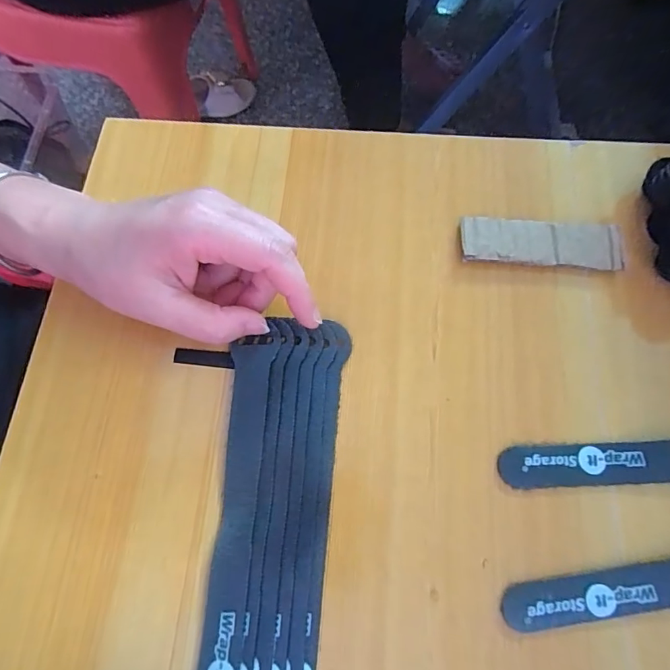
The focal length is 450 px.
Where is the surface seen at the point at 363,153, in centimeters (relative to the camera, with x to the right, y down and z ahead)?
(1.8, -11.5, 28.7)

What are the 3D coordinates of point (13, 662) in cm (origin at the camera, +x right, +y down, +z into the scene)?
(-14.1, 14.3, 19.9)

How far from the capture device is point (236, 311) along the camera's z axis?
0.221 metres

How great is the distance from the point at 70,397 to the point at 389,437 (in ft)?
0.542

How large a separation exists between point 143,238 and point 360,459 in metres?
0.144

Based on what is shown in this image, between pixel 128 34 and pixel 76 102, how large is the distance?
0.494 meters

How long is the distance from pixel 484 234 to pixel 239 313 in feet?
0.475

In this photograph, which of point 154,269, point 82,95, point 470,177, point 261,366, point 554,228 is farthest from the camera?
point 82,95

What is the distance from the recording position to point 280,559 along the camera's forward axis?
0.204m

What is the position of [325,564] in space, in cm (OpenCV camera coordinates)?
(-0.4, 10.5, 20.7)

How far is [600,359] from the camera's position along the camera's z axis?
0.803ft

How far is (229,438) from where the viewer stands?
0.222 metres

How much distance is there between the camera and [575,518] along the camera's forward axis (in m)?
0.217

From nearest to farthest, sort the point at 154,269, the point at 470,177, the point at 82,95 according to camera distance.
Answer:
the point at 154,269, the point at 470,177, the point at 82,95

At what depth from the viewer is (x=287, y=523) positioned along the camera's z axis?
208 millimetres

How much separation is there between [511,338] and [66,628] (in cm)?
25.5

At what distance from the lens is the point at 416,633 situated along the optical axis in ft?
0.652

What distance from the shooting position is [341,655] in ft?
0.640

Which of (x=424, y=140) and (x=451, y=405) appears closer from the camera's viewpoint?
(x=451, y=405)

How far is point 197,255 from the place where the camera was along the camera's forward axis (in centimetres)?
20.2

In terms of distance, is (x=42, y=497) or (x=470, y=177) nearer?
(x=42, y=497)

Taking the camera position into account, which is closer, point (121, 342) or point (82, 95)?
point (121, 342)

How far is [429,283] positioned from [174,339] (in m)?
0.144
